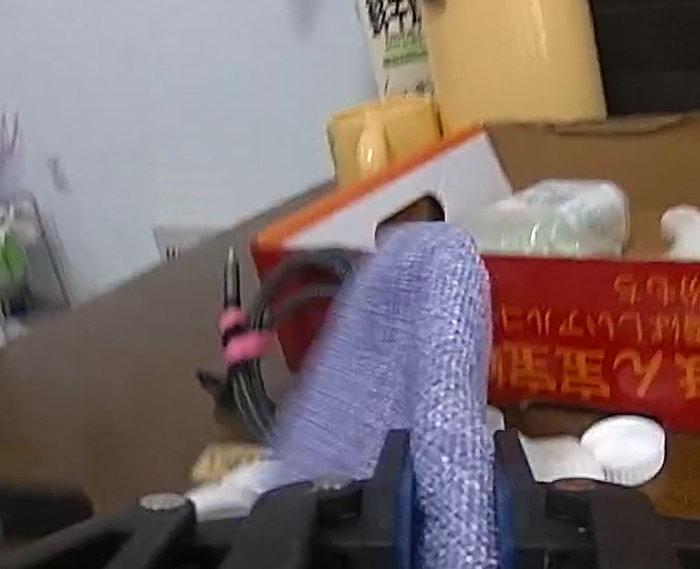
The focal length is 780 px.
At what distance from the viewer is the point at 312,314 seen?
13.91 inches

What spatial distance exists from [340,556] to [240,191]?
123.4cm

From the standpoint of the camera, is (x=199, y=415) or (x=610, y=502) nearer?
(x=610, y=502)

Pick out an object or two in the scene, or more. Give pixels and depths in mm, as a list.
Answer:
- purple woven cloth pouch (419,335): 145 mm

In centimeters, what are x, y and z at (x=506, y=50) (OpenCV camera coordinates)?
(11.7, -17.9, 56.8)

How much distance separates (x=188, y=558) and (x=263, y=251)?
0.281 metres

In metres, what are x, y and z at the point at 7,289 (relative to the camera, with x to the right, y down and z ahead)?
(-0.878, 0.017, 1.851)

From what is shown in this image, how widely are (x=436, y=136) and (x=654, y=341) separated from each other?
0.422m

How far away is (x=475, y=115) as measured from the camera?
1.972 feet

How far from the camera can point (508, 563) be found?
0.092m

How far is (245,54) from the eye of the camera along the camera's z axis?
3.803 feet

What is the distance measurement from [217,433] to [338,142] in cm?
34.5

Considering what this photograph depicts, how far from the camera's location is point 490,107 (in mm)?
590

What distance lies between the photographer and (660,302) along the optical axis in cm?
24.5

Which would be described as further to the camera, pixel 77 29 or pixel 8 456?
pixel 77 29

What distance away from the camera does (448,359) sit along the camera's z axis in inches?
5.41

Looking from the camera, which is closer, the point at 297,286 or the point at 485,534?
the point at 485,534

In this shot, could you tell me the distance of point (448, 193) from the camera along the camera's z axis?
478 mm
